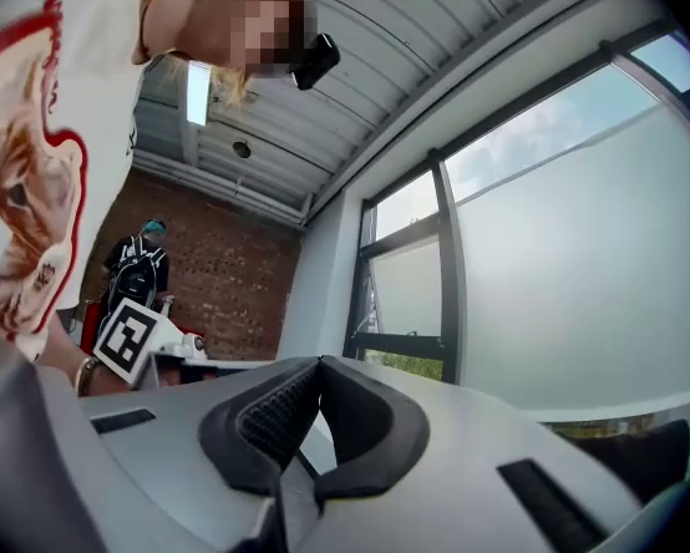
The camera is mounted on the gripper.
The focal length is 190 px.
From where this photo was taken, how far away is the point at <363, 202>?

About 7.2 ft from the camera.

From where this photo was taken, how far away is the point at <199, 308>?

About 6.3 ft from the camera.

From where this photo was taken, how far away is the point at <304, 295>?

About 7.1 ft from the camera.

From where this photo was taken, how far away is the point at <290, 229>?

About 9.5 ft from the camera.

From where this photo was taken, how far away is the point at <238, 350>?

About 6.9 ft from the camera.

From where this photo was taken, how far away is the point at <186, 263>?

About 6.2 ft from the camera.

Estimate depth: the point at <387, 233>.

I'd say 6.0 ft.

